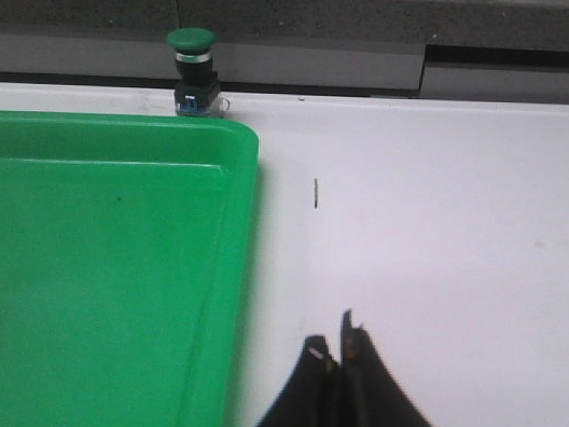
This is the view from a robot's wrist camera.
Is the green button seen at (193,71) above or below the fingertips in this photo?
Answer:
Above
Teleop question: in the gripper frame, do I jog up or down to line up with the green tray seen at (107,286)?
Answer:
Down
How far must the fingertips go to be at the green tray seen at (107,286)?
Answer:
0.217m
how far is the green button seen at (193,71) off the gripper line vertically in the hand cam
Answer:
Up 0.040m
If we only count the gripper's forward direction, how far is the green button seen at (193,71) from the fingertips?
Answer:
0.330m
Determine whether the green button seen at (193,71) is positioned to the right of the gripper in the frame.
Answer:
No
